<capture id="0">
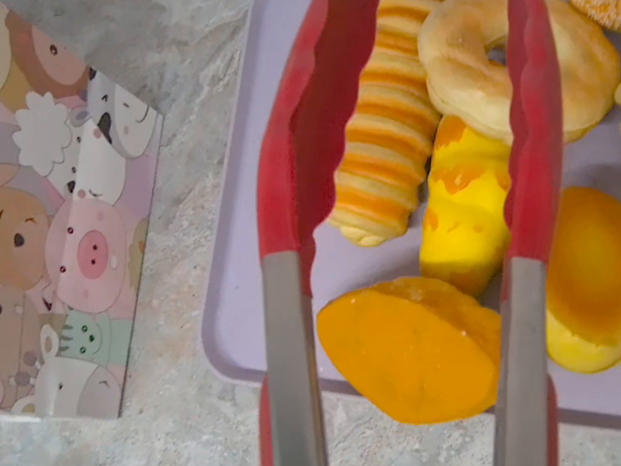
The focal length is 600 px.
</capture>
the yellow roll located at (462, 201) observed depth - 31.0cm
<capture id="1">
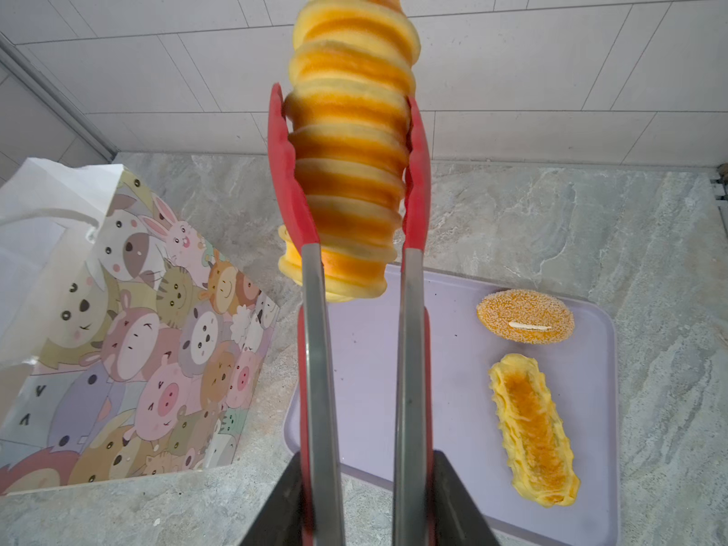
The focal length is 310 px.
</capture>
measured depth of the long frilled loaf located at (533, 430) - 31.1cm
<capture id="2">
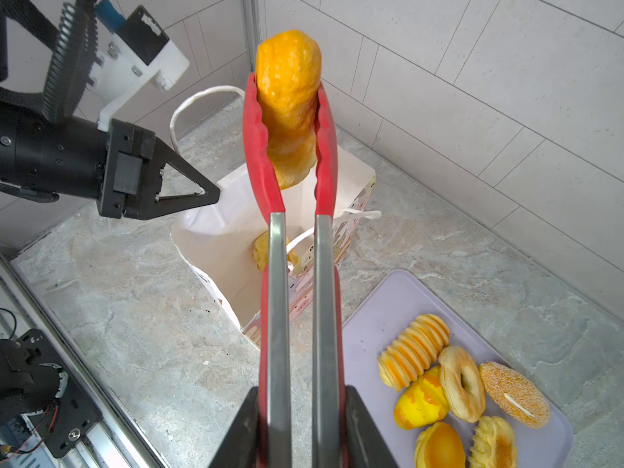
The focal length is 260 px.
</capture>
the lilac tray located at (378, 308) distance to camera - 50.0cm
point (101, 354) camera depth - 42.6cm
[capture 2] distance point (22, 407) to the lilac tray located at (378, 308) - 54.9cm
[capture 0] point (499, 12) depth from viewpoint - 32.6cm
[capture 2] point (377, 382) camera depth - 44.5cm
